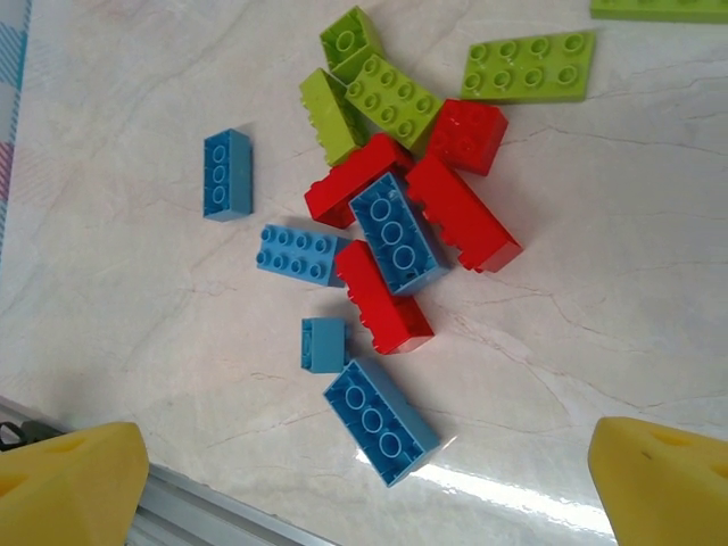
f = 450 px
> In terms of distance to the camera, which is greater: the spot at x=478, y=85 or the spot at x=59, y=81?
The spot at x=59, y=81.
> In terms of distance to the camera, which is greater: the spot at x=121, y=370 or the spot at x=458, y=338?
The spot at x=121, y=370.
> In terms of distance to the camera, which is greater: the spot at x=522, y=133 or the spot at x=664, y=256?
The spot at x=522, y=133.
> What distance separates the spot at x=394, y=216 from the camera?
About 10.0 inches.
> Estimate the distance that separates the spot at x=664, y=256 and the spot at x=458, y=338.
About 4.1 inches.
